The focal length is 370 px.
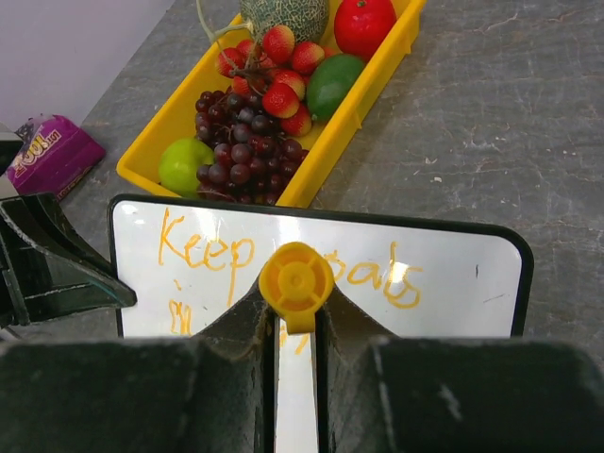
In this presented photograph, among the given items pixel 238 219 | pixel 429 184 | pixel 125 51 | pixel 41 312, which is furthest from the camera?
pixel 125 51

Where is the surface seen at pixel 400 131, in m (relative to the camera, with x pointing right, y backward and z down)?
(0.114, -0.419, -0.108)

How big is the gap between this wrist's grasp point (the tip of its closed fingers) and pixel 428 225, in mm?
98

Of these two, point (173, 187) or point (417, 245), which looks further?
point (173, 187)

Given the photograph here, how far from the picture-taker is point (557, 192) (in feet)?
1.097

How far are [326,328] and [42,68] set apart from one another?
2.531 feet

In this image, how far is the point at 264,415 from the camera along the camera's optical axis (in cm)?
7.5

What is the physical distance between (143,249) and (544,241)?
1.108 ft

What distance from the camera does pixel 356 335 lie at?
0.079 meters

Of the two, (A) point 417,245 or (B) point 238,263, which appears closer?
(A) point 417,245

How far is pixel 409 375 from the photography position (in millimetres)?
33

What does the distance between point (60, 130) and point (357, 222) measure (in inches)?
19.45

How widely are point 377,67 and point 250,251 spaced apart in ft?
0.848

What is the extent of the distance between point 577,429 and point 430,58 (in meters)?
0.497

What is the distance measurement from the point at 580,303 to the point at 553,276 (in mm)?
27

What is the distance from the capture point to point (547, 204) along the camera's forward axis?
33.2 centimetres

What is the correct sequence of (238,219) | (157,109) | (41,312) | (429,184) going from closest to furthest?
(238,219) → (41,312) → (429,184) → (157,109)

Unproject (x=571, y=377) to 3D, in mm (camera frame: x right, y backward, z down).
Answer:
(24, -32, 13)

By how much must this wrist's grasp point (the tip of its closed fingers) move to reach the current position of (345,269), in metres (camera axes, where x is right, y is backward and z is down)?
(0.031, -0.082, 0.008)

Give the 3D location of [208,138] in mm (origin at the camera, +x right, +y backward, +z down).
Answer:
(-111, -443, -107)

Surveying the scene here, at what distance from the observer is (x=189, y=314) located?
0.932 ft

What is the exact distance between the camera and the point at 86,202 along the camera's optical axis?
54.0 centimetres

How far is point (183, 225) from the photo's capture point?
10.64 inches

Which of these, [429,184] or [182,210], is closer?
[182,210]

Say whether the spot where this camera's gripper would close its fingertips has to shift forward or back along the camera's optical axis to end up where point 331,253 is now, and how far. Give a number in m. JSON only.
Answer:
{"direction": "forward", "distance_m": 0.083}

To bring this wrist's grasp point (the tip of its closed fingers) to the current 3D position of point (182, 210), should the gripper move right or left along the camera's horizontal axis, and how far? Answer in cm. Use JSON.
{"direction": "left", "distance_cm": 8.3}

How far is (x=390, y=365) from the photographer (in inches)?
1.44
